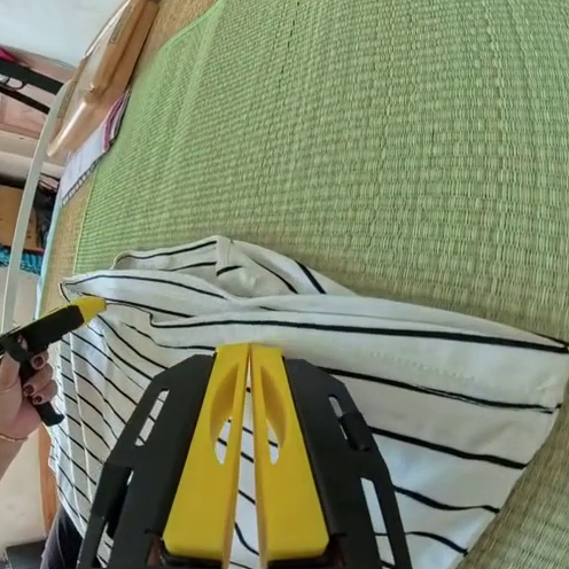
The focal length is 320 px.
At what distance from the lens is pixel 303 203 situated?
0.241 meters

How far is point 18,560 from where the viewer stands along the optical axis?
5.577ft

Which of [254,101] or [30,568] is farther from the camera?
[30,568]

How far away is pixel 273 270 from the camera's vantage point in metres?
0.230

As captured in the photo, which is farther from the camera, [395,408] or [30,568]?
[30,568]

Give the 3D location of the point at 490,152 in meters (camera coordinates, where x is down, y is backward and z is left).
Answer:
(-0.080, -0.161, -0.117)

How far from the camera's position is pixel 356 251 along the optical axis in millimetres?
206

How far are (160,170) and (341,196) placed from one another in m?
0.294

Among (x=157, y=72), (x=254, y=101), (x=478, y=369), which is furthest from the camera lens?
(x=157, y=72)

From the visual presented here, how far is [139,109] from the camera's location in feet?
1.715

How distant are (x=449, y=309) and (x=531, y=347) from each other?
50 mm

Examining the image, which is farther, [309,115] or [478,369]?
[309,115]

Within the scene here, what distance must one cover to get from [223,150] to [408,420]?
0.297 meters

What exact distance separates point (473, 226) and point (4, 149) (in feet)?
8.065

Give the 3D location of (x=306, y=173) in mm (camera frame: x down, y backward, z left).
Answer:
(-84, -244, -18)

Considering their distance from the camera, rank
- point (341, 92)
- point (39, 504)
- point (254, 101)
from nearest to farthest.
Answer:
point (341, 92), point (254, 101), point (39, 504)

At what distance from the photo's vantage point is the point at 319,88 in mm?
251

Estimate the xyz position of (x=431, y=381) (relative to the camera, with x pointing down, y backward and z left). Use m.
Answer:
(0.043, -0.141, -0.071)

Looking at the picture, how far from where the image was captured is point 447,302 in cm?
16.2

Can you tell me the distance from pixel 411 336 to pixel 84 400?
0.449 meters

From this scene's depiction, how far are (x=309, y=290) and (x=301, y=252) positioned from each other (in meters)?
0.037

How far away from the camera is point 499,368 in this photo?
0.122 m

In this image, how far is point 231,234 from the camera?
287 mm
